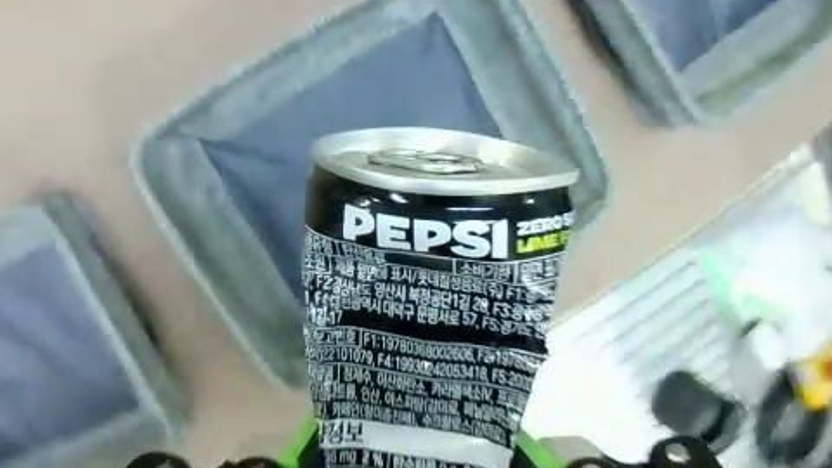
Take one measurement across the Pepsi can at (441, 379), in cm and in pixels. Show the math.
Real size ≈ 4.1 cm
Edges: (307, 369), (531, 387)
Size in the image = √((531 - 307)² + (387 - 369)²) = 225 px
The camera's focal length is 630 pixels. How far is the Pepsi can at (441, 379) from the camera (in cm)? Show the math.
Depth = focal length · real size / size in the image = 630 · 4.1 / 225 = 11.5 cm
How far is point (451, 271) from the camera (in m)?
0.102
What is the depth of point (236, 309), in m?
0.429
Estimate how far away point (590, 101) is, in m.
0.497
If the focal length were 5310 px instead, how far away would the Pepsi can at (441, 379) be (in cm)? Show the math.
Depth = focal length · real size / size in the image = 5310 · 4.1 / 225 = 96.8 cm
